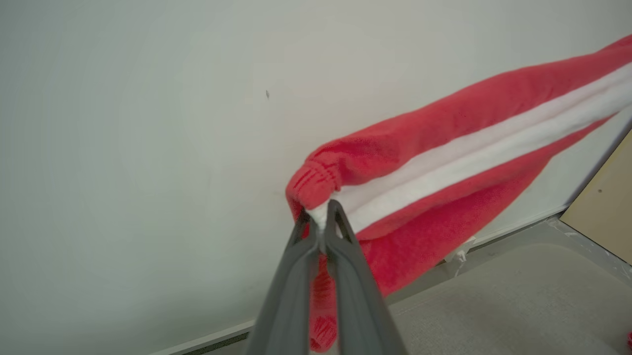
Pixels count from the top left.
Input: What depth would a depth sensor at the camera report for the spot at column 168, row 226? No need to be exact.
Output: 273 mm
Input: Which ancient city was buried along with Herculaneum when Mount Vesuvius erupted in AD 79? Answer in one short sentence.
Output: The city of Pompeii was buried in that eruption.
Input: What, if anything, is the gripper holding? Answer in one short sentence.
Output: The gripper is holding a piece of red and white fabric.
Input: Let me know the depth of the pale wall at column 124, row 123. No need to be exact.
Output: 206 mm
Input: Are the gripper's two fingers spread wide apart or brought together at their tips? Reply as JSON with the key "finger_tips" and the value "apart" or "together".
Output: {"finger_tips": "together"}
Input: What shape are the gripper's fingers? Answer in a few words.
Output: Long and tapering towards the tips
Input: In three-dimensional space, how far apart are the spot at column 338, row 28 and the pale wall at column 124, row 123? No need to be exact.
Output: 206 mm
